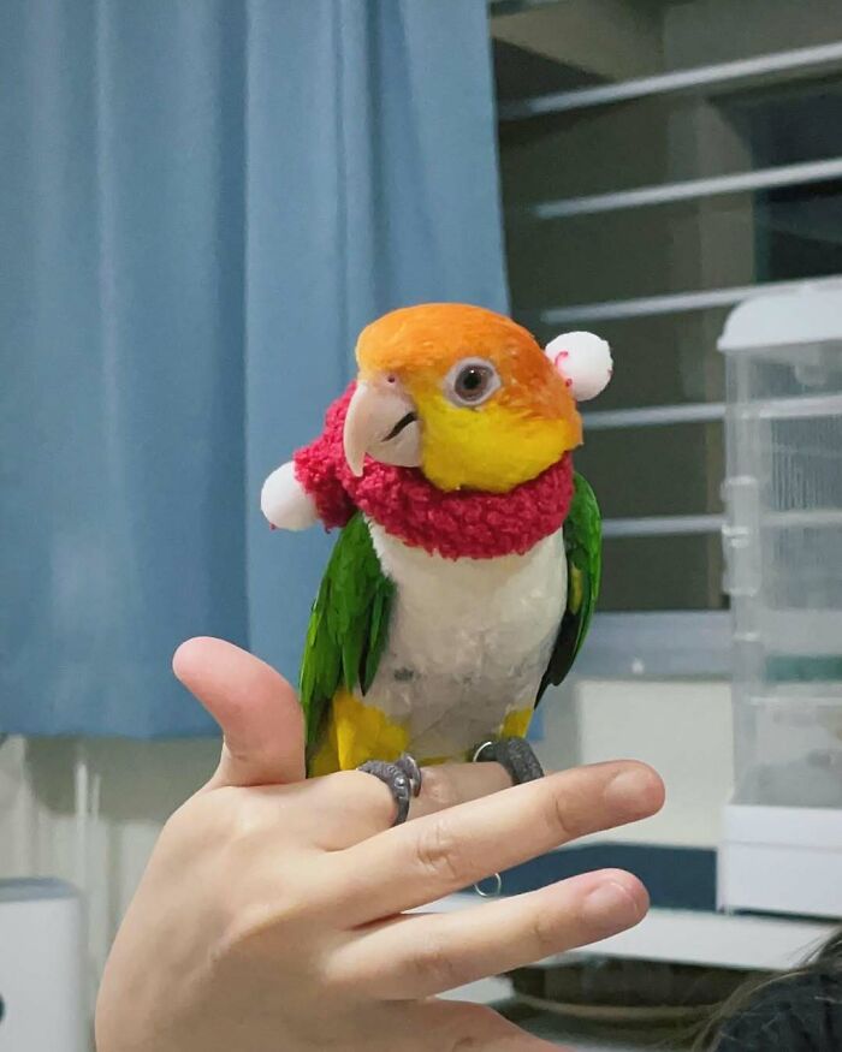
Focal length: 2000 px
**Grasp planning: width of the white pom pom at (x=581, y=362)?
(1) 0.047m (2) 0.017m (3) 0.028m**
2

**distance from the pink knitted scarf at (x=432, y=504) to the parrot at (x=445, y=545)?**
0.010m

